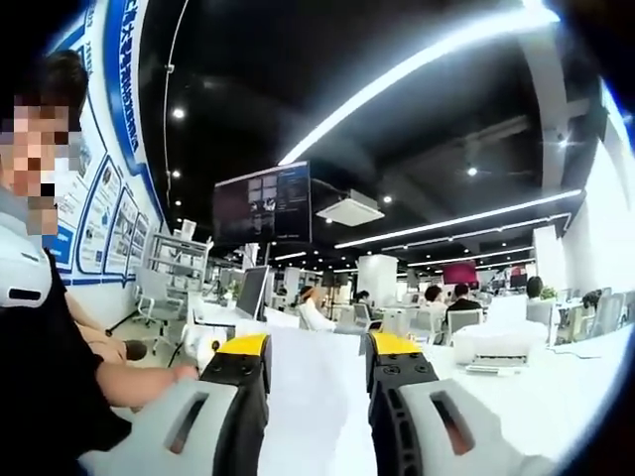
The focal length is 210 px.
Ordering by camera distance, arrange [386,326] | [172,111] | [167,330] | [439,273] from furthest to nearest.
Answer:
[439,273]
[386,326]
[167,330]
[172,111]

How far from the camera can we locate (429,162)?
2.51m

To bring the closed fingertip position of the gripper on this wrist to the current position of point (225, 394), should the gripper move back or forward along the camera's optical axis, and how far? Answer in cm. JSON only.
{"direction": "back", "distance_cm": 7.3}

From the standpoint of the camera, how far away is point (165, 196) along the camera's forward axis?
3.78 metres

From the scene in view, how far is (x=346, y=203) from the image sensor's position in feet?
10.94

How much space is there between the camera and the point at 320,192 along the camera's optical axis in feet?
11.52

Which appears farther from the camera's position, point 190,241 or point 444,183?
point 190,241

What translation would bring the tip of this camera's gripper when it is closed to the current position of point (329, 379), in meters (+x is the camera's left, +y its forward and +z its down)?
(-0.006, 0.130, 0.147)

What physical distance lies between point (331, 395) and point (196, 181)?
4232 mm

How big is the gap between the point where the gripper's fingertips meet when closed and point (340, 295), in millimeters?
5141

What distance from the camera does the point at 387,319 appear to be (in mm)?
3427

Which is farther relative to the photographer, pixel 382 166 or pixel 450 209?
pixel 450 209

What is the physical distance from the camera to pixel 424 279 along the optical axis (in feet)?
18.04

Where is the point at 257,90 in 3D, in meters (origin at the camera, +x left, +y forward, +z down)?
(0.647, 1.744, -1.611)

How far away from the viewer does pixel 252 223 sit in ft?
3.13

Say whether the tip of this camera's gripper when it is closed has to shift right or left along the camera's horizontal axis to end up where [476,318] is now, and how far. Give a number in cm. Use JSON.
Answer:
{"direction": "right", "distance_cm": 163.2}

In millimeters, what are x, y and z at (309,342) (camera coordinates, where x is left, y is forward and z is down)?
(14, 293, 155)

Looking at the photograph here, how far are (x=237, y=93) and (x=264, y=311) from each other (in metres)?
2.22

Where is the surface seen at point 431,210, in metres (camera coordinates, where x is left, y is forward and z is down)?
(-2.257, 3.715, -0.608)

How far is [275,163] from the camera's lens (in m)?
2.97

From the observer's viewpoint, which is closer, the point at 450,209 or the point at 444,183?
the point at 444,183

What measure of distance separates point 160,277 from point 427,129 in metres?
4.05

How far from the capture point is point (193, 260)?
4268 millimetres

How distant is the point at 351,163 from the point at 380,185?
0.73 metres

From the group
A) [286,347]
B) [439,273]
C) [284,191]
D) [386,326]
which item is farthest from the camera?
[439,273]

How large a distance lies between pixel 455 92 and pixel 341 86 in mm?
1211

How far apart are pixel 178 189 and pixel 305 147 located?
10.919 feet
